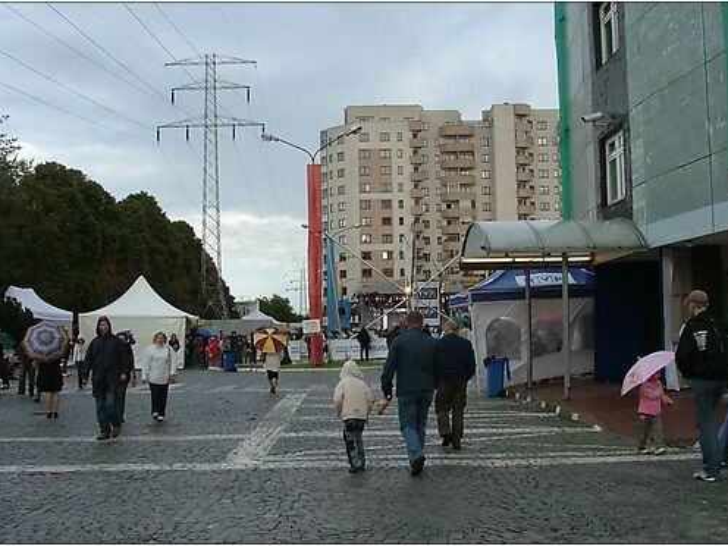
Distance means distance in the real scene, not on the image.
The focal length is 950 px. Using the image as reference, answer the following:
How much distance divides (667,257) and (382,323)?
59.3 metres

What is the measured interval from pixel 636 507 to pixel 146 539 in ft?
13.5

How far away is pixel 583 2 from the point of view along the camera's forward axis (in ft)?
77.0

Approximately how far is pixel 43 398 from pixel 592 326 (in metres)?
13.7

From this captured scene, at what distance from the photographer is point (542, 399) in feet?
62.3

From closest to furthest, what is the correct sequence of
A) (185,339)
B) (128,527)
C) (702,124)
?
(128,527)
(702,124)
(185,339)

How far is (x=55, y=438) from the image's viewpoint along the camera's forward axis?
1451 centimetres

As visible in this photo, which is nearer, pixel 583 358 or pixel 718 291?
pixel 718 291

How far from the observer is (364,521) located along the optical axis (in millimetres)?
7778

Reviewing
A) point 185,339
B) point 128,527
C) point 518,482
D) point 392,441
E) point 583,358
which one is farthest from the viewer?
point 185,339

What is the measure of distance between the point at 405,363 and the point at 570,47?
16844mm

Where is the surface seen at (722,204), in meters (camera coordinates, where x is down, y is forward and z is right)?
(-1.14, 15.97, 6.02)

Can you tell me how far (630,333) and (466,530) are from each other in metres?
16.1

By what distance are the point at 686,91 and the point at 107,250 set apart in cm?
5225

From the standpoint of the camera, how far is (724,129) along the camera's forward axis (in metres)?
15.7

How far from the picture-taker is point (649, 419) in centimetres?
1161

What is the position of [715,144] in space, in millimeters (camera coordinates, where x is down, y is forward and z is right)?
(-2160, 16012, 5911)

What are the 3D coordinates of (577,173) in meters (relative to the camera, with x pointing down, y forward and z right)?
(-2.59, 24.84, 5.58)

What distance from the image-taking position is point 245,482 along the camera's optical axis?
999cm

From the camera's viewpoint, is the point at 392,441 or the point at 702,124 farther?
the point at 702,124

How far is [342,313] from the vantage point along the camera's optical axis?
72.7m

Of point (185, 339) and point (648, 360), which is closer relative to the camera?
point (648, 360)

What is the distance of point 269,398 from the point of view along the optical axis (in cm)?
2238
